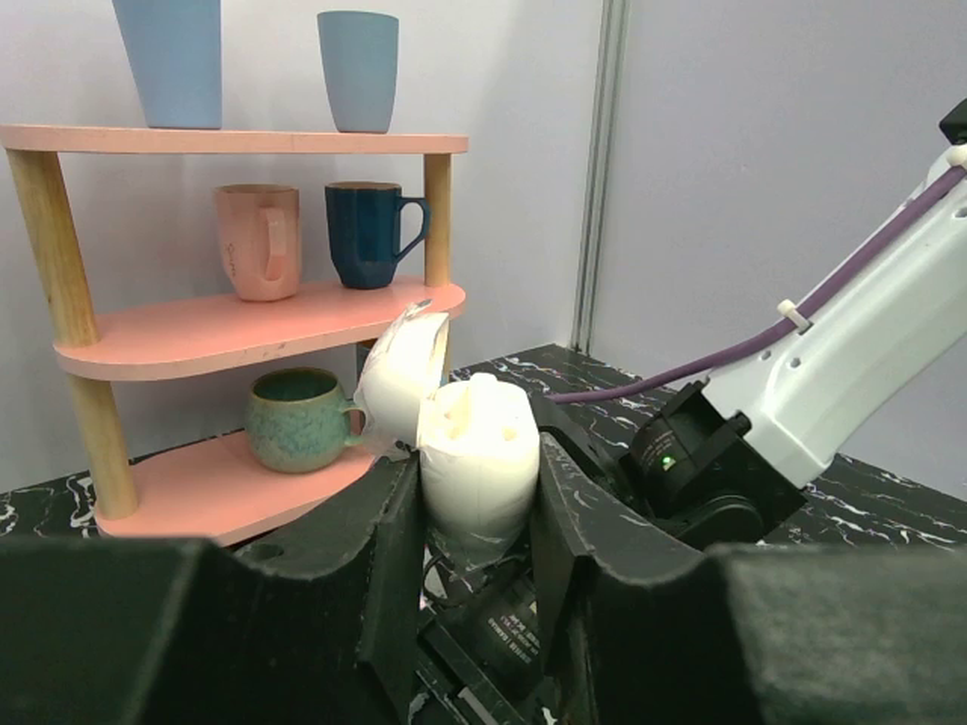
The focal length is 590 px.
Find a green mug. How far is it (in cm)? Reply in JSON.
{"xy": [296, 422], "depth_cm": 57.7}
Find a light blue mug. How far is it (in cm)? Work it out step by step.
Pixel: (357, 41)
Edges: (324, 71), (396, 71)
Size in pixels = 396 - 324 = 72 px
Actual size ≈ 7.0 cm
Depth = focal length · actual size / size in pixels = 590 · 7.0 / 72 = 57.4 cm
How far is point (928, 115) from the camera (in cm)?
65.9
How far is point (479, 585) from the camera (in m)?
0.34
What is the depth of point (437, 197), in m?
0.64
